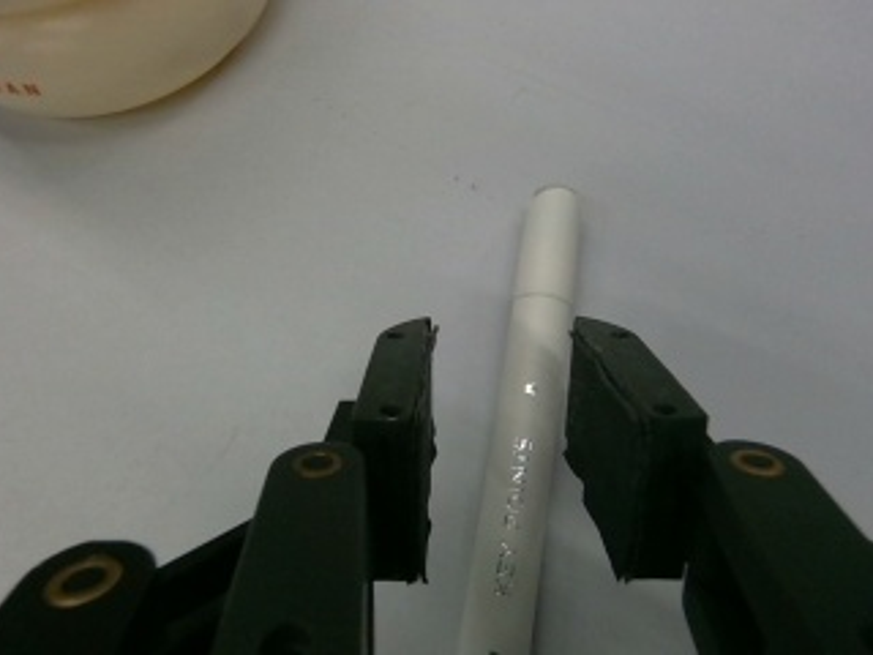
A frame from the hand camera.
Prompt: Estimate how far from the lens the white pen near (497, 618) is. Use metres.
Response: Around 0.106 meters.

